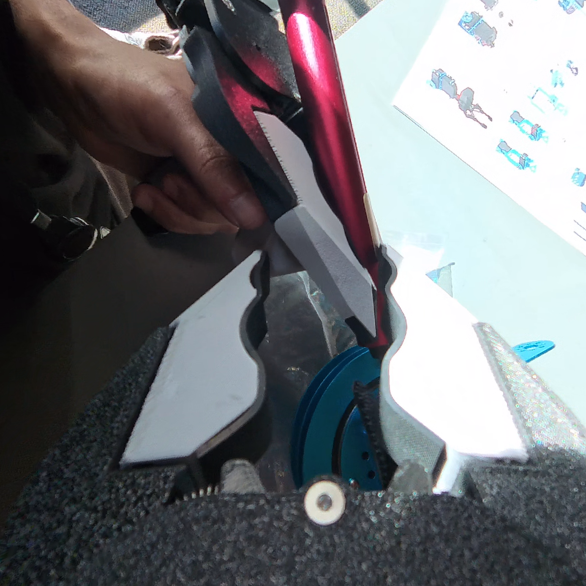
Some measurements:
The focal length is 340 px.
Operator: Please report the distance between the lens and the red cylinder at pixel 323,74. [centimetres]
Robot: About 13.6 cm
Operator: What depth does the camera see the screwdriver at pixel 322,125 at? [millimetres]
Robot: About 139 mm
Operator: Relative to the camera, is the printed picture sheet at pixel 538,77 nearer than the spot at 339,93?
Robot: Nope
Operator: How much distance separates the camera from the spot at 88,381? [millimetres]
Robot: About 222 mm
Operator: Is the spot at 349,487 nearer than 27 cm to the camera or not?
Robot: Yep
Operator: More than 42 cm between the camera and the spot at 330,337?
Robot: Nope
